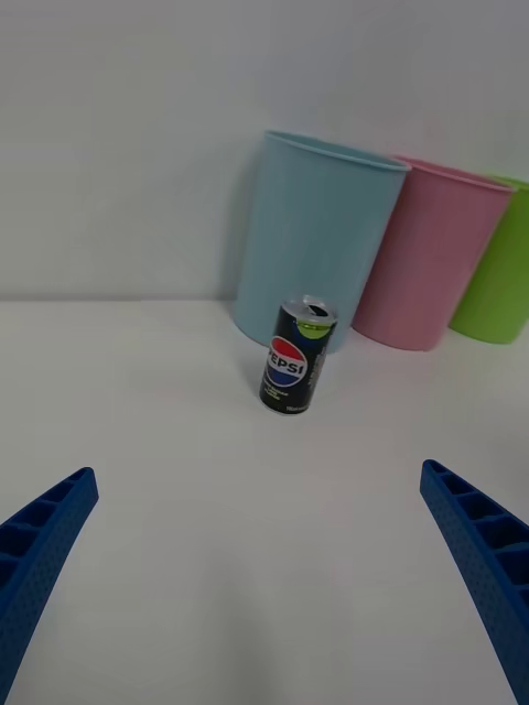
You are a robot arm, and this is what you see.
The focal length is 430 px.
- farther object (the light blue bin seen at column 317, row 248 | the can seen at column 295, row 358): light blue bin
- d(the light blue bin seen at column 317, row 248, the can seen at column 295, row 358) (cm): 14
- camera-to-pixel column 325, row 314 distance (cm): 39
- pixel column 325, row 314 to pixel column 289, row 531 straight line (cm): 19
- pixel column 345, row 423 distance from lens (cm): 42
